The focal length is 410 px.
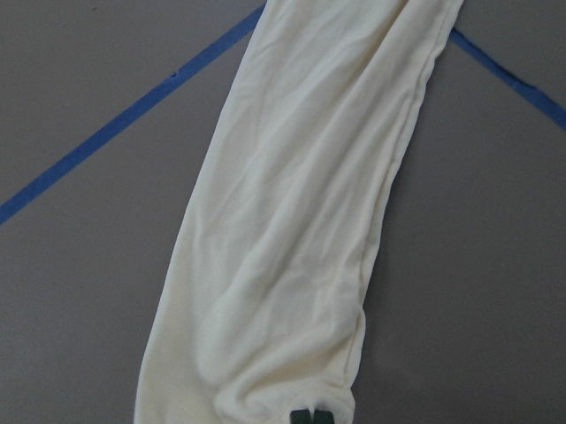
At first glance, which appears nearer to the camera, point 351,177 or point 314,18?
point 351,177

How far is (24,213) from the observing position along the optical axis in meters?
0.228

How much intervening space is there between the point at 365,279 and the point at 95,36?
8.78 inches

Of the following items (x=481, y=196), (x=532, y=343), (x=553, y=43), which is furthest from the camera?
(x=553, y=43)

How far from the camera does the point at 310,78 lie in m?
0.235

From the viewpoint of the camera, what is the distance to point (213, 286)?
0.205m

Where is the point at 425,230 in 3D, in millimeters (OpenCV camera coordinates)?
(72, 8, 207)

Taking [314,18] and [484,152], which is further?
[314,18]

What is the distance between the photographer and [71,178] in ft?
0.762

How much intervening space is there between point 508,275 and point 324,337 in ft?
0.310

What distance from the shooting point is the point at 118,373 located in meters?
0.200

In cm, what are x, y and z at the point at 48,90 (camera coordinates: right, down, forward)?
(-14.4, -7.6, 25.1)

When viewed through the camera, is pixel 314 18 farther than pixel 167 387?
Yes

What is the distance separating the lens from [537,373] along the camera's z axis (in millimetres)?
185

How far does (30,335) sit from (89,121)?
0.122 metres

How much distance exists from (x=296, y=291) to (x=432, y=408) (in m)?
0.080

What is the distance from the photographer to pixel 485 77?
22.9 cm

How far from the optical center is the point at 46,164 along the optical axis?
0.774 feet

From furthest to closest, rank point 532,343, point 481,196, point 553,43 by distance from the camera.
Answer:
1. point 553,43
2. point 481,196
3. point 532,343

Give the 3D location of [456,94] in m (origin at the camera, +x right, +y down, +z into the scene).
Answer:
(0.096, -0.066, 0.228)

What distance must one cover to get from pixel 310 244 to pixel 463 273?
7.5 cm

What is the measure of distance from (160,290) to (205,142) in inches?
3.32

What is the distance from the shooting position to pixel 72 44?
259 millimetres
